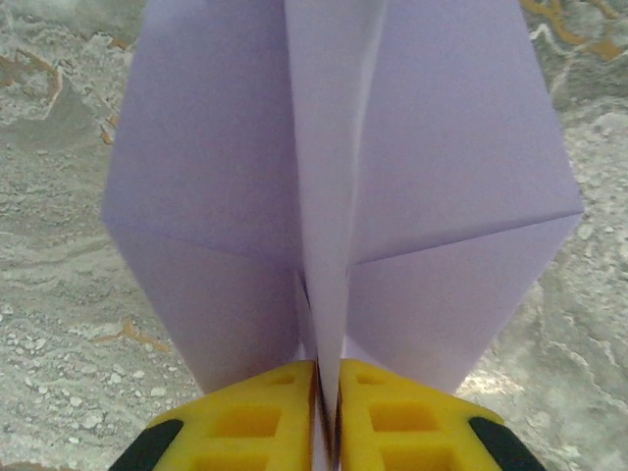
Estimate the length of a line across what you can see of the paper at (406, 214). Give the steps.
Actual size ≈ 12.0 cm
Edges: (103, 214), (579, 214)
Apparent size = 579 − 103 = 476 px
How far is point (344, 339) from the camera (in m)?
0.097
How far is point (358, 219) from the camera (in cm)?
9.2
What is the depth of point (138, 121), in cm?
8.4
